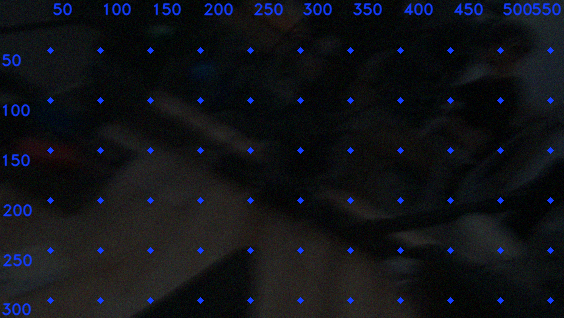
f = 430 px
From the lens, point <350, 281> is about 65.5 centimeters away.
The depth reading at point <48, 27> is 317.5 centimeters.
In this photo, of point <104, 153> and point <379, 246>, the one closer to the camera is point <104, 153>.
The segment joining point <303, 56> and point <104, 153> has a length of 149.2 centimeters.
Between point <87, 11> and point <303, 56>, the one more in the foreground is point <87, 11>.
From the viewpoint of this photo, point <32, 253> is 40.6 centimeters away.
